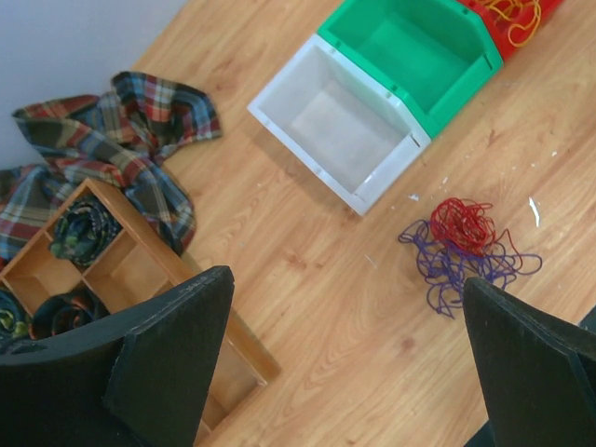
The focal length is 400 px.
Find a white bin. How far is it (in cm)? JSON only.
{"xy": [333, 115], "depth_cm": 53.1}
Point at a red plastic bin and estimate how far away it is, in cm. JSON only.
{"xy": [512, 32], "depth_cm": 45.0}
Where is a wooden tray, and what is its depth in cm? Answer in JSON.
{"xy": [139, 267], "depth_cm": 53.6}
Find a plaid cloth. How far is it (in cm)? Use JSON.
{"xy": [106, 137], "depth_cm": 55.8}
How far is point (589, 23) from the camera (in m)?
0.474
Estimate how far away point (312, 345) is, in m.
0.490
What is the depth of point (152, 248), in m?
0.491
